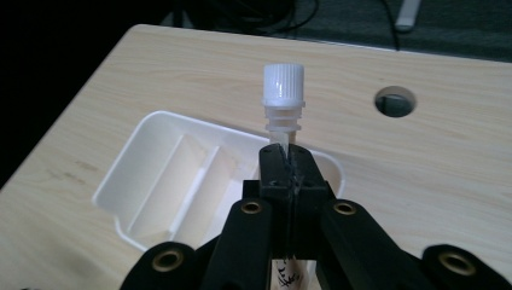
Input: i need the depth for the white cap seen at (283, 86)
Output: 0.11 metres
